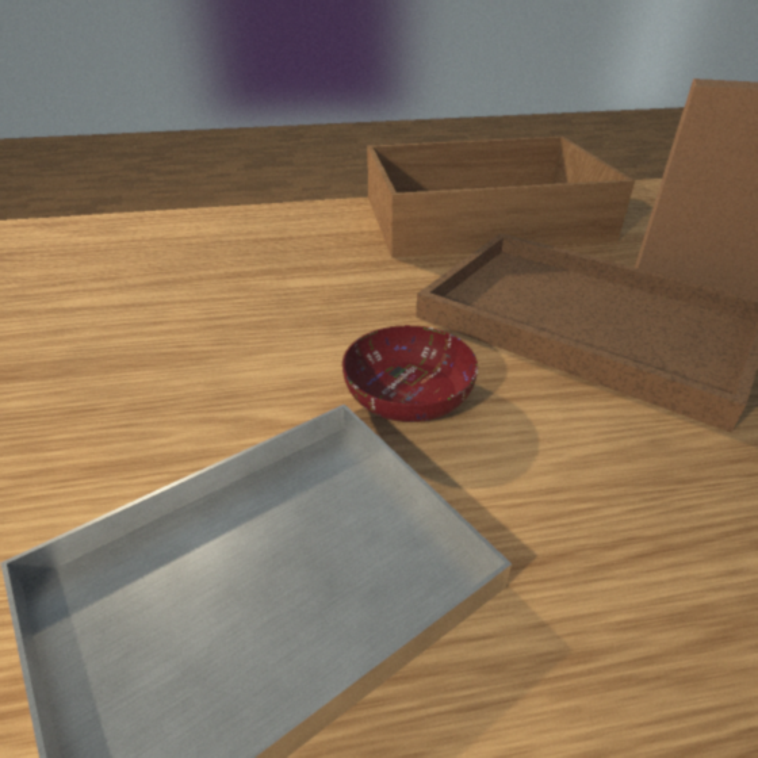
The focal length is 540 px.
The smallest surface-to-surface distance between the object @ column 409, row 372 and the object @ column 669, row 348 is 0.05 metres.
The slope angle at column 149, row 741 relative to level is 0°.
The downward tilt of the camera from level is 38°.
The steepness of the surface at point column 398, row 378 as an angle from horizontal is 0°.
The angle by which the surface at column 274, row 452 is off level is 89°.
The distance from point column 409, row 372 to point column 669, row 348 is 0.20 metres.
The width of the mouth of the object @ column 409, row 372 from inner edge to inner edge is 0.09 metres.
